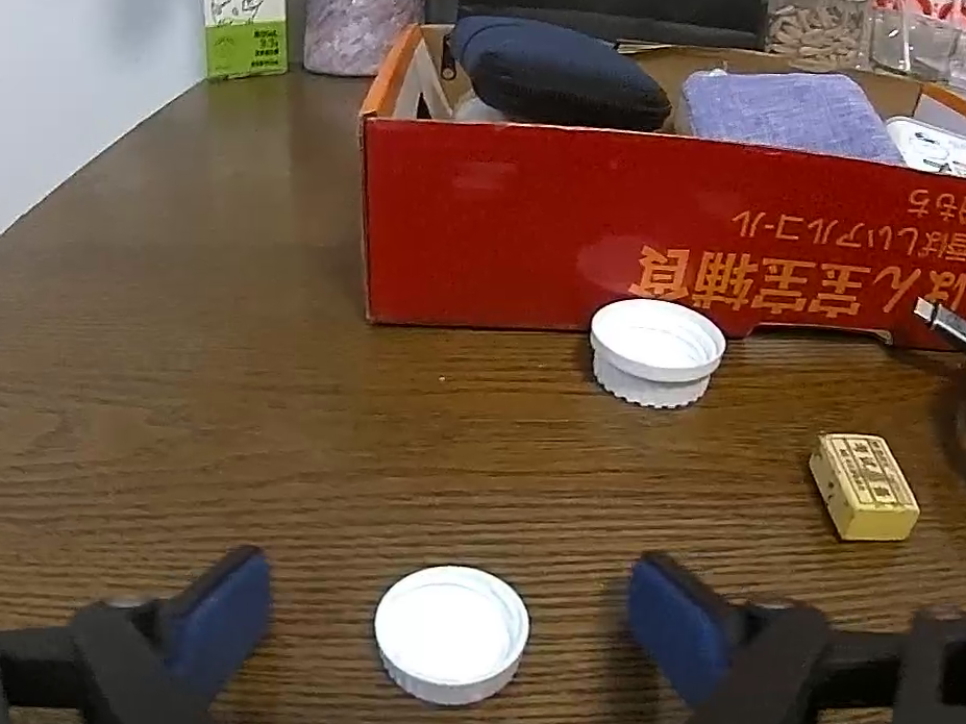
(1) For a two-finger grasp, how wide is the white ribbed bottle cap located at (450,628)?
Solution: 3.0 cm
(2) Find the distance between the purple cloth located at (826,116) and the camera.
Solution: 34.7 cm
